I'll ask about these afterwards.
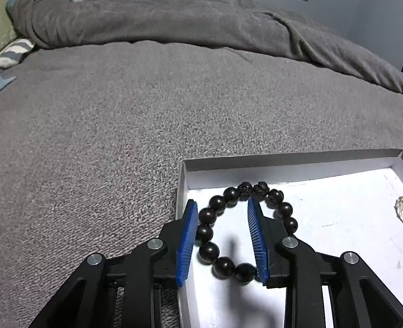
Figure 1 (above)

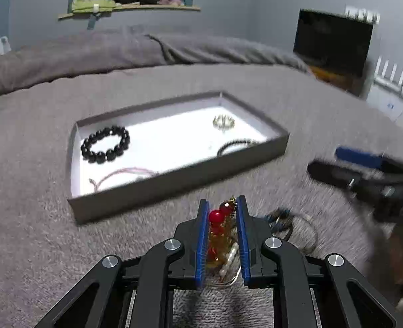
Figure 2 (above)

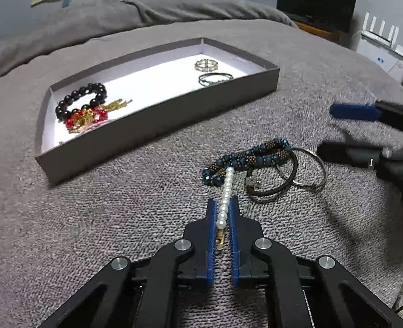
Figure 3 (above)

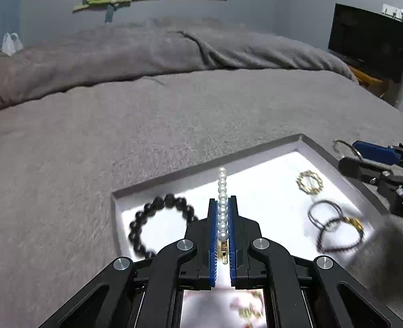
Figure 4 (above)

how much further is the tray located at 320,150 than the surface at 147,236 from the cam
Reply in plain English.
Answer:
The tray located at 320,150 is 5.6cm farther back.
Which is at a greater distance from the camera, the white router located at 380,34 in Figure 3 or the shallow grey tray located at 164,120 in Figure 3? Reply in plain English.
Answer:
the white router
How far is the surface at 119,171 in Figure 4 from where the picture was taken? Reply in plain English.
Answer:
29.1cm from the camera.
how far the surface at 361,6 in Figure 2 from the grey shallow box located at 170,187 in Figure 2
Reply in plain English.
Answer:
Somewhere around 194.6cm.
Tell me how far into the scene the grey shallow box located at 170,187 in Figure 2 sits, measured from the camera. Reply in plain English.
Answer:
21.7cm or so.
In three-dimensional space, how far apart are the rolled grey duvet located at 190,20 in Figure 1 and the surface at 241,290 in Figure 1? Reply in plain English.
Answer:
Looks like 61.6cm.
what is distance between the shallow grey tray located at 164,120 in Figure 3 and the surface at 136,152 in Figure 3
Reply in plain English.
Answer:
Around 3.9cm.
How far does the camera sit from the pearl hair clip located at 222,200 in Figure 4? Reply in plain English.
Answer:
12.4cm.
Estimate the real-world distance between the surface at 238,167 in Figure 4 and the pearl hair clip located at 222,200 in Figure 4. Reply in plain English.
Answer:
Estimated: 16.5cm.
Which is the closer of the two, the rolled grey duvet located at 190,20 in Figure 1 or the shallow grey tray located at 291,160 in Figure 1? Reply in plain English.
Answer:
Pretty sure it's the shallow grey tray.
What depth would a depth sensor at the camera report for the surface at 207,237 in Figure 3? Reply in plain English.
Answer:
Maybe 8.7cm.
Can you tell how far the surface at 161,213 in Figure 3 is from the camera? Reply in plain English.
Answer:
13.5cm, roughly.
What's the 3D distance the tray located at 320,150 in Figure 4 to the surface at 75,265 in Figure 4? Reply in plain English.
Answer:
It comes to 36.4cm.
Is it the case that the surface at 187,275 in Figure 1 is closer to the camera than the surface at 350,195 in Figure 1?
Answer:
Yes.
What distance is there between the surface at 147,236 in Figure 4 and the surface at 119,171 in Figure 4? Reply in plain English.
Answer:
roughly 11.8cm
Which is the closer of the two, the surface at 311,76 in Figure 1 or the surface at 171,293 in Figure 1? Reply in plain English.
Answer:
The surface at 171,293 in Figure 1.
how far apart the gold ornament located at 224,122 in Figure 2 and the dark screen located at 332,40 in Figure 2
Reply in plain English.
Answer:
Straight line: 151.2cm.
